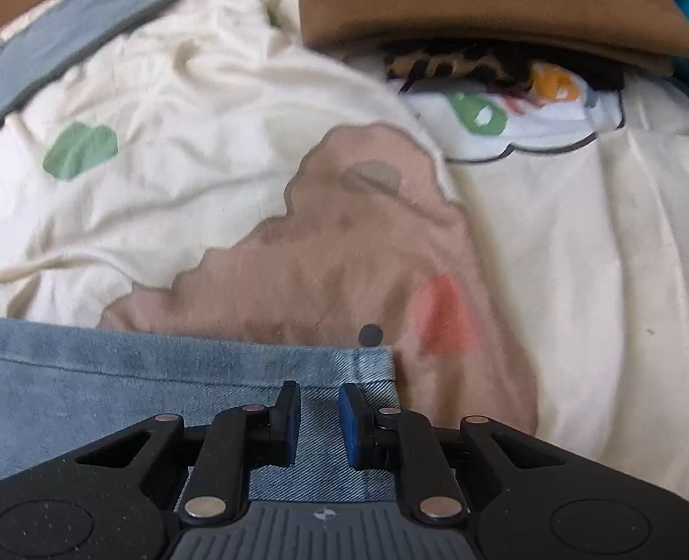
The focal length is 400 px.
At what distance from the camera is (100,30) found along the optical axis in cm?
27.7

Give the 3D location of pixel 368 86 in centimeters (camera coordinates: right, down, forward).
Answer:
(1.3, -10.0, 19.0)

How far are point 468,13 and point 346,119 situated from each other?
0.320 ft

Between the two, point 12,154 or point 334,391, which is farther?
point 12,154

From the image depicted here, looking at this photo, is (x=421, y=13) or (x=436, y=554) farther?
(x=421, y=13)

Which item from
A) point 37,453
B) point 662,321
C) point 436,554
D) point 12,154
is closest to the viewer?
point 436,554

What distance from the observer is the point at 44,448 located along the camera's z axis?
13.7 centimetres

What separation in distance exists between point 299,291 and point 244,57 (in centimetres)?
16.3

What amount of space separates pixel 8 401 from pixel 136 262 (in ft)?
0.349

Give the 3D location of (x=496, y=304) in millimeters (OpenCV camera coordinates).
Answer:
(70, 11, 174)

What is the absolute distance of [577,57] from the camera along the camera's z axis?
0.658ft

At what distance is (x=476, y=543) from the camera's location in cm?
4.8

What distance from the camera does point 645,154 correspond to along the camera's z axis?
192 millimetres

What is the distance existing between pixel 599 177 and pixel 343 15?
166 millimetres

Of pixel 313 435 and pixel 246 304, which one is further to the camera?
pixel 246 304

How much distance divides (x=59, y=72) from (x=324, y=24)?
10.62 inches

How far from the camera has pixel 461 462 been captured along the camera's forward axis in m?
0.081

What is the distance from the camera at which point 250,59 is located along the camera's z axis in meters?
0.221

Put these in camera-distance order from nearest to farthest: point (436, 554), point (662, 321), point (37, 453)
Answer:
point (436, 554) → point (37, 453) → point (662, 321)

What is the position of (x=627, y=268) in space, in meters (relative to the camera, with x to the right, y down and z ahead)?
(0.153, -0.008, 0.176)

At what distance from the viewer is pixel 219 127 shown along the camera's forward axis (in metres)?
0.217

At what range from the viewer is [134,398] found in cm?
14.6

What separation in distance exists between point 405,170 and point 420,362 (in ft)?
0.302
